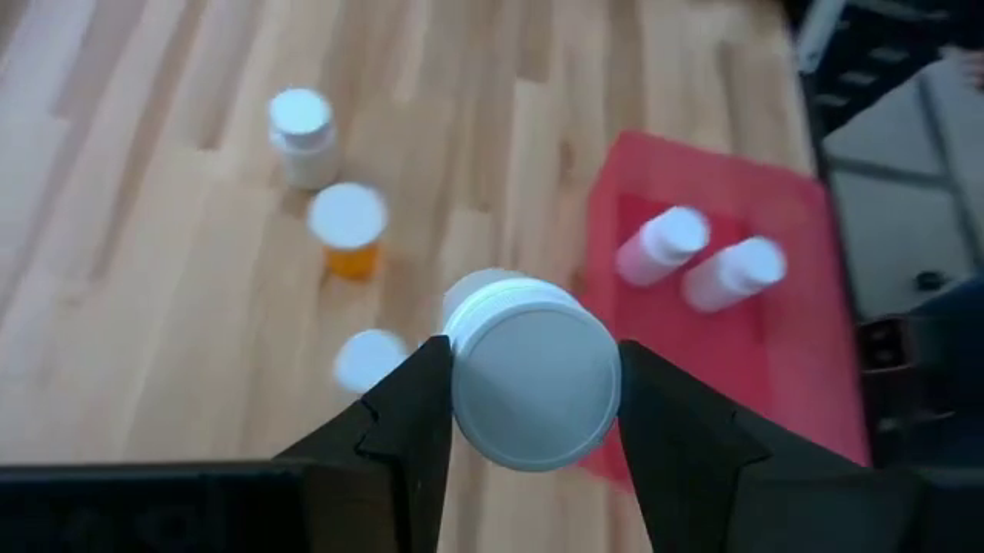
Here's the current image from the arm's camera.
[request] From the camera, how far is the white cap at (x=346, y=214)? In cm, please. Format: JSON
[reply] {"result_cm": 30.6}
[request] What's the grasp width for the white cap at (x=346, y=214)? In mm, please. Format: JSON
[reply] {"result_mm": 47}
